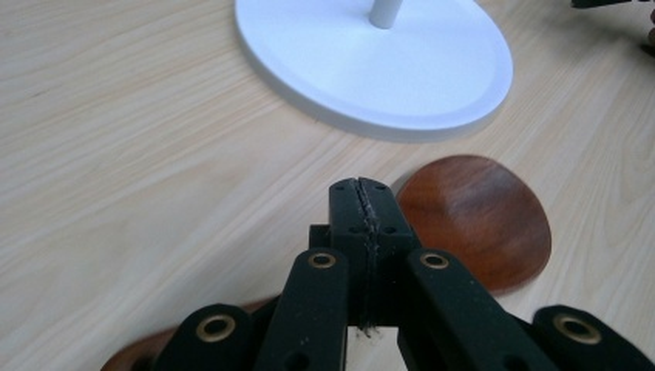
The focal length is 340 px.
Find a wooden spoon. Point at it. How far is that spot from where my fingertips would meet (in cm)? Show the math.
Where the fingertips would meet: pixel (356, 207), depth ≈ 11.4 cm
Wooden spoon: pixel (471, 207), depth ≈ 18.0 cm
Forward = object depth − fingertip depth = 18.0 − 11.4 = 6.6 cm
Right of the fingertips ≈ 6.8 cm
Down from the fingertips ≈ 0.4 cm
Distance = √(forward² + right² + down²) = √(6.6² + 6.8² + 0.4²) = 9.5 cm
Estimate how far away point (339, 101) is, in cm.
19.8
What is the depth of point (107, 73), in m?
0.186
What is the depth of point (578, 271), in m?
0.181
